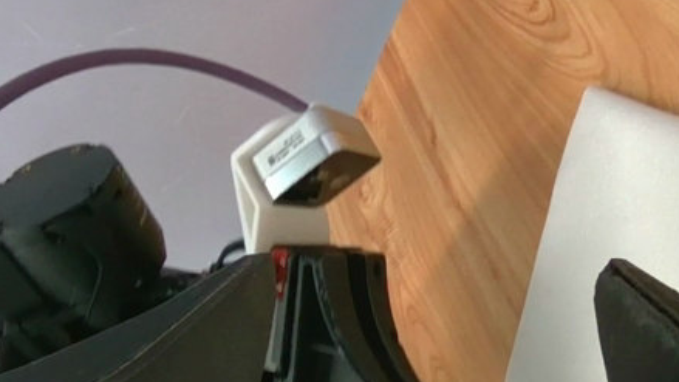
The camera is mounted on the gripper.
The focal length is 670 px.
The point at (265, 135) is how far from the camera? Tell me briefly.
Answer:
The depth at the point at (265, 135) is 292 mm.
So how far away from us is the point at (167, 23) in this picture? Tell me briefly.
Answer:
The point at (167, 23) is at a depth of 526 mm.
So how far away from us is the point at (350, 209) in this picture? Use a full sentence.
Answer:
Measured from the camera, the point at (350, 209) is 540 mm away.
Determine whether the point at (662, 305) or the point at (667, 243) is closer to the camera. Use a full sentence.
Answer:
The nearer to the camera, of the point at (662, 305) and the point at (667, 243), is the point at (662, 305).
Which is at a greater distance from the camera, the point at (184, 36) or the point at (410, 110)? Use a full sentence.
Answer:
Of the point at (184, 36) and the point at (410, 110), the one farther from the camera is the point at (184, 36).
